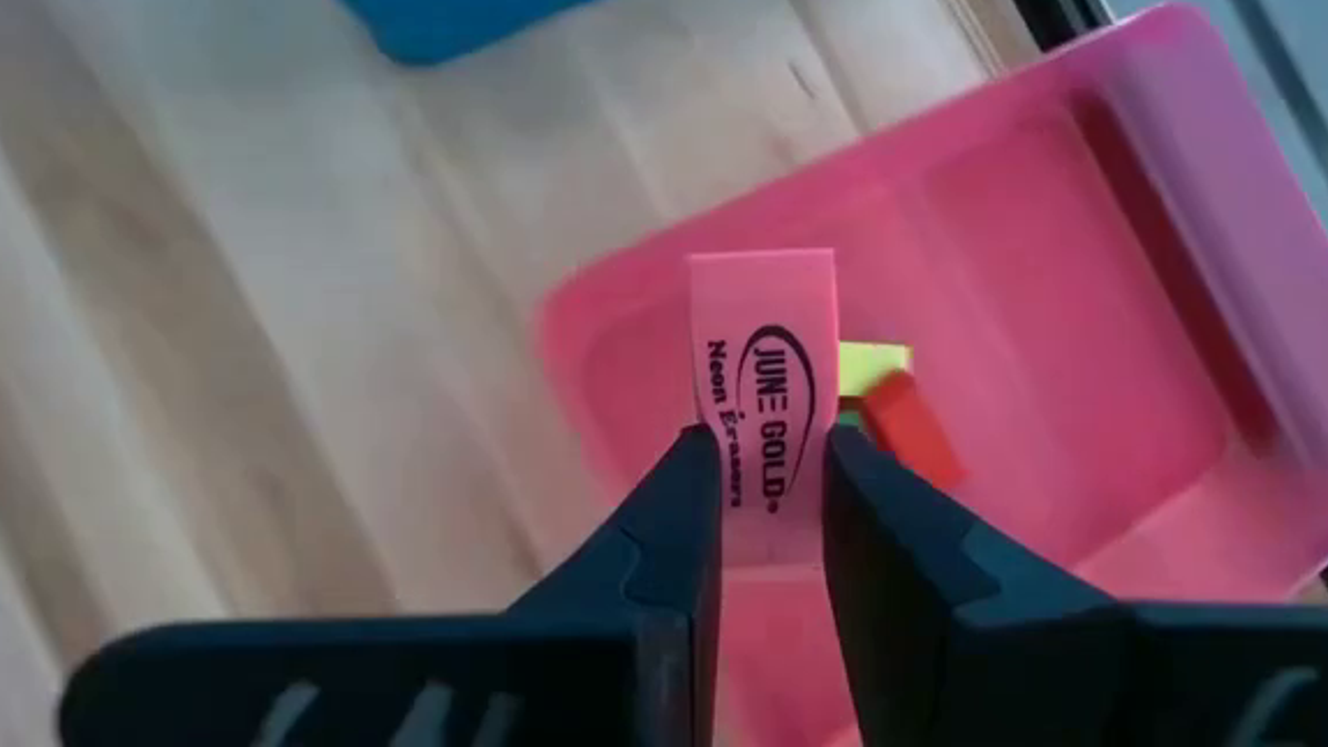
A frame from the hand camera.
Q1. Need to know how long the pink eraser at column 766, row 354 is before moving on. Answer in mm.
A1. I'd say 43 mm.

